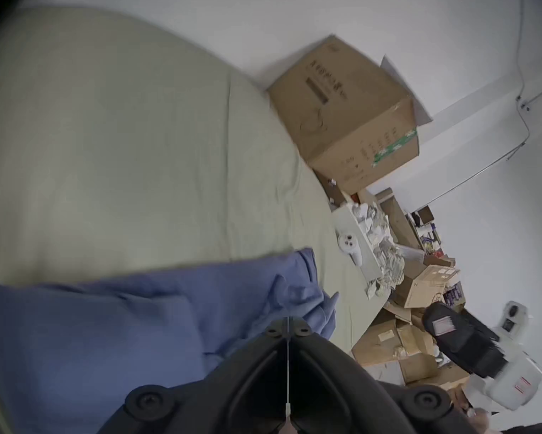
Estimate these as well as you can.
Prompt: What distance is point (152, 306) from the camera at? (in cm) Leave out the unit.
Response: 15.1

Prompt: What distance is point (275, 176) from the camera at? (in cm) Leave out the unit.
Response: 49.5

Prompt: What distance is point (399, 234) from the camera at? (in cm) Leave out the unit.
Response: 145.6

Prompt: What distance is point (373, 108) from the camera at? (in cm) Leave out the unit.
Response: 61.0

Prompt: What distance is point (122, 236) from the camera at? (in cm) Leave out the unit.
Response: 17.3

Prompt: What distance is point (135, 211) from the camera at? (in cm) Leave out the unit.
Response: 19.6

